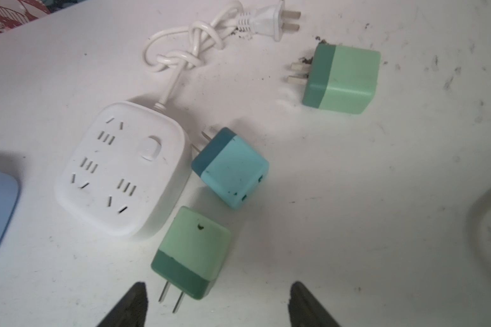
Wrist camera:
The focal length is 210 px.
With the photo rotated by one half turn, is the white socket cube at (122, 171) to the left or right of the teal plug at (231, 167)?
right
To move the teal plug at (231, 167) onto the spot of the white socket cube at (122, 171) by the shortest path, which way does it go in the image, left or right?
left
